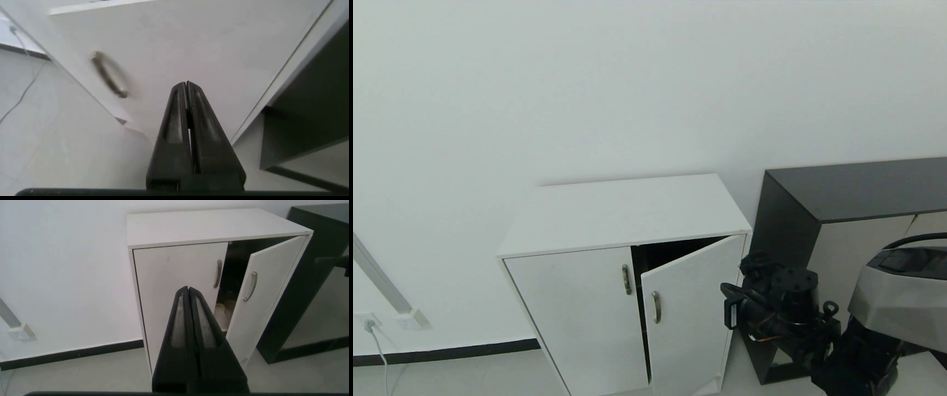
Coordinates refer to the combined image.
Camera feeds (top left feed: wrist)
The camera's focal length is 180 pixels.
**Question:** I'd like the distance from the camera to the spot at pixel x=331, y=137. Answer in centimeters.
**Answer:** 42.6 cm.

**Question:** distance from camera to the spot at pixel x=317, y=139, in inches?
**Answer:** 18.9 in.

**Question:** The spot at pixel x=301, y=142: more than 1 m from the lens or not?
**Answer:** Nope.

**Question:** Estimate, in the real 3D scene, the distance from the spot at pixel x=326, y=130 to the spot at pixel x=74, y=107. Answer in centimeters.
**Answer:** 114.2 cm.

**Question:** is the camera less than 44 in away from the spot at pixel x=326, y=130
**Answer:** Yep.

